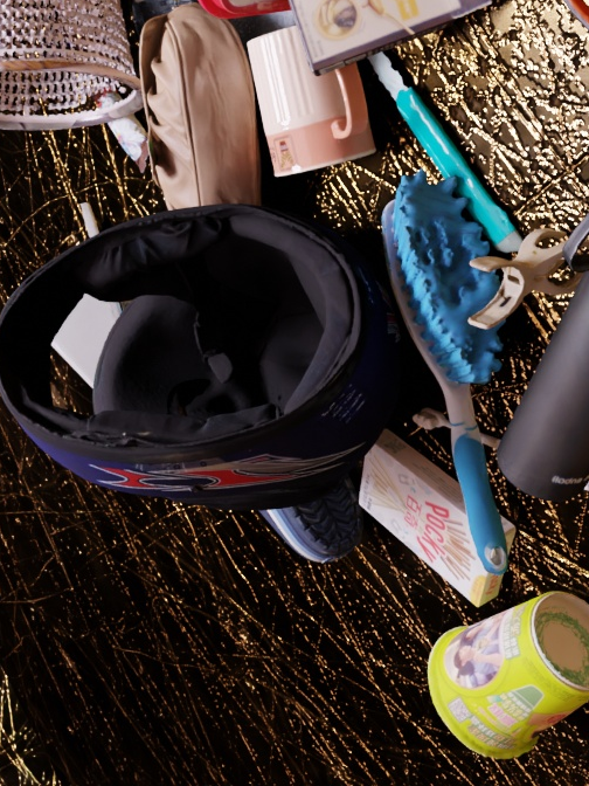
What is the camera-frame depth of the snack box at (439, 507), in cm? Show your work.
Opposite edges: (364, 458), (501, 578)
Actual size parallel to the image plane ≈ 16.1 cm
Apparent size = √((501 − 364)² + (578 − 458)²) = 182 px
Focal length ≈ 1070 px
Depth = focal length × actual size ÷ apparent size = 1070 × 16.1 ÷ 182 = 94.7 cm
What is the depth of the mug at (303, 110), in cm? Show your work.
Opposite edges: (294, 25), (325, 167)
Actual size parallel to the image plane ≈ 11.2 cm
Apparent size = √((325 − 294)² + (167 − 25)²) = 145 px
Depth = focal length × actual size ÷ apparent size = 1070 × 11.2 ÷ 145 = 82.6 cm
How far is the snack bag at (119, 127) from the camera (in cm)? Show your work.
Opposite edges: (100, 95), (148, 160)
Actual size parallel to the image plane ≈ 8.7 cm
Apparent size = √((148 − 100)² + (160 − 95)²) = 81 px
Depth = focal length × actual size ÷ apparent size = 1070 × 8.7 ÷ 81 = 114.9 cm
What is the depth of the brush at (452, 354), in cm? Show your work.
Opposite edges: (394, 198), (506, 571)
Actual size parallel to the image plane ≈ 29.5 cm
Apparent size = √((506 − 394)² + (571 − 198)²) = 389 px
Depth = focal length × actual size ÷ apparent size = 1070 × 29.5 ÷ 389 = 81.1 cm
